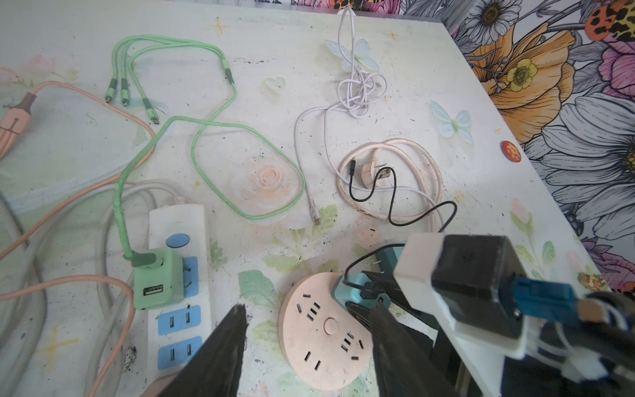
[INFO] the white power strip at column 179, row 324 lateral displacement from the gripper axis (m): left: 0.113
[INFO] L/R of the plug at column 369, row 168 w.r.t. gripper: right
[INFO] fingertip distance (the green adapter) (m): 0.135
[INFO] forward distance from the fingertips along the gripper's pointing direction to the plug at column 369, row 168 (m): 0.238
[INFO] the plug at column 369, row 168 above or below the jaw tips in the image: above
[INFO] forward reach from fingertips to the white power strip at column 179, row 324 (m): 0.066
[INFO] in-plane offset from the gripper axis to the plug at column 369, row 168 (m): right: 0.089 / down: 0.029
